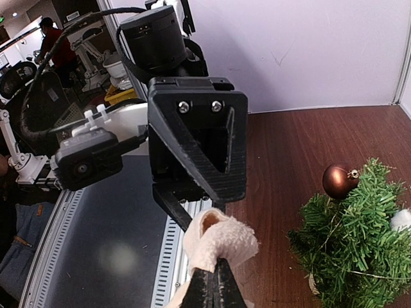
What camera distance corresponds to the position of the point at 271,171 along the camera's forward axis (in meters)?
0.55

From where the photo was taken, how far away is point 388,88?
63.5 centimetres

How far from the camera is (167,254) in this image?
45.1 centimetres

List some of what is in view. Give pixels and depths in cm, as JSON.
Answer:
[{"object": "brown ball", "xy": [335, 181], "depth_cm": 22.7}]

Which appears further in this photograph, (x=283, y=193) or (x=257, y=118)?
(x=257, y=118)

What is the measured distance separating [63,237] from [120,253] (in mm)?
233

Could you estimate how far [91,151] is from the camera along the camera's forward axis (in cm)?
13.6

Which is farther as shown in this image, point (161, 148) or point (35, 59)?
point (35, 59)

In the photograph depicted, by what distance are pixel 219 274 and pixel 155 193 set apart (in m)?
0.11

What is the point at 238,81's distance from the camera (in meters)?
0.71

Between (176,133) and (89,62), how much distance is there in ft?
4.45

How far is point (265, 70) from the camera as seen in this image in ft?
2.21

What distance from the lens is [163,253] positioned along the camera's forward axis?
45.6 cm

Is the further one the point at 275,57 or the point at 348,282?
the point at 275,57

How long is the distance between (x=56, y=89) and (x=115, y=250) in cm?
135.6

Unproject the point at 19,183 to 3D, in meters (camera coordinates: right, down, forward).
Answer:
(-0.830, 0.137, 0.698)

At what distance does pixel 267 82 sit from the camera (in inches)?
27.69

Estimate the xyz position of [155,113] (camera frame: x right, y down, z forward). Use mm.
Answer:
(-31, -23, 122)
